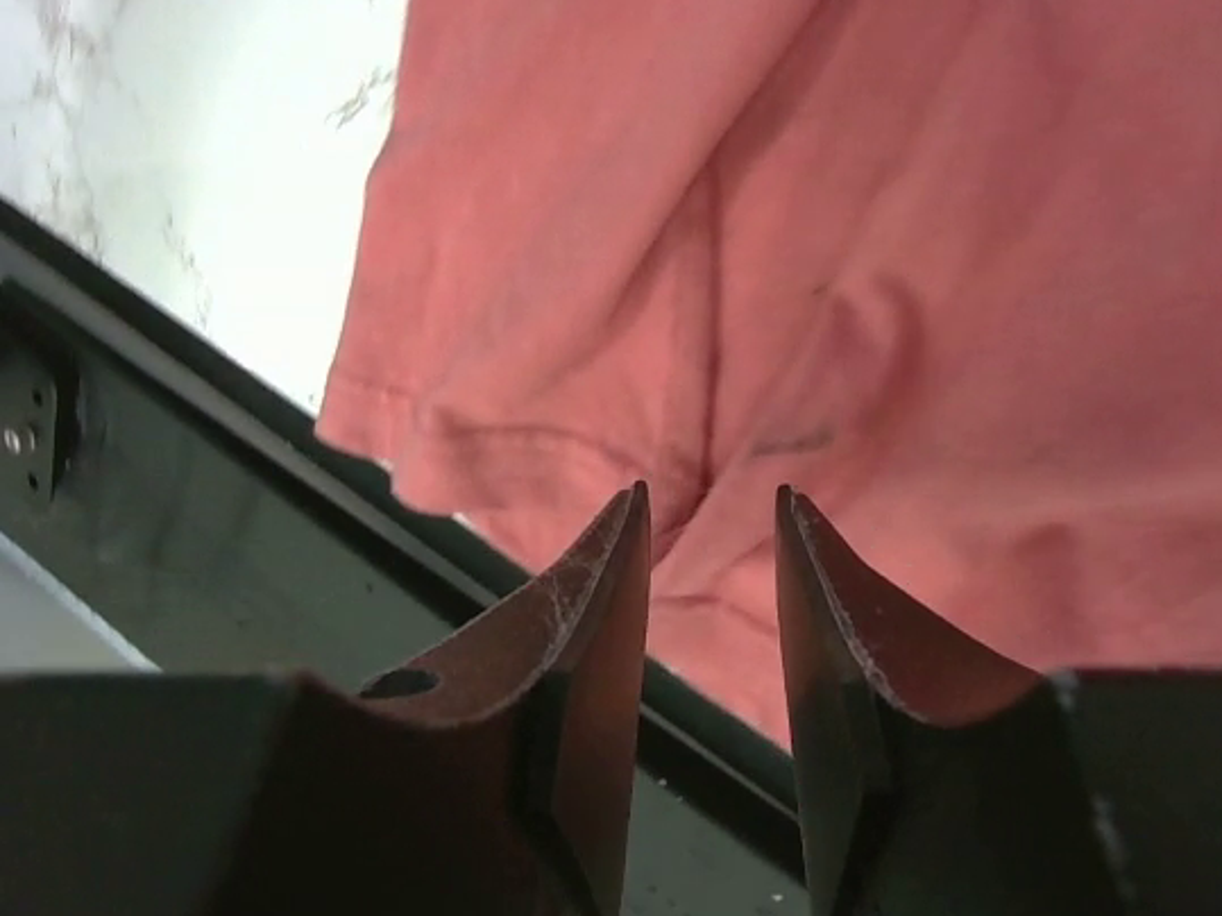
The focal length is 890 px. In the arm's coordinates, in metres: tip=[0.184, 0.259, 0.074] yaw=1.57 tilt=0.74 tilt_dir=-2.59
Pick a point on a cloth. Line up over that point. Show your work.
Cloth: at (980, 193)
Spot straight below the gripper: (816, 425)
Gap right in the image ≈ 0.030 m
Gap up in the image ≈ 0.050 m
Image right, in the arm's axes = (cos(yaw), sin(yaw)) = (cos(1.57), sin(1.57)) = (0.001, 1.000)
Image up, in the arm's axes = (-sin(yaw), cos(yaw)) = (-1.000, 0.001)
Move = gap right · image right + gap up · image up = 0.030 · (0.001, 1.000) + 0.050 · (-1.000, 0.001) = (-0.050, 0.030) m
Goal = tip + move = (0.184, 0.259) + (-0.050, 0.030) = (0.134, 0.289) m
Distance to move = √((-0.050)² + 0.030²) = 0.058 m
Lined up already (within 0.02 m)? 0.058 ≥ 0.02, so no
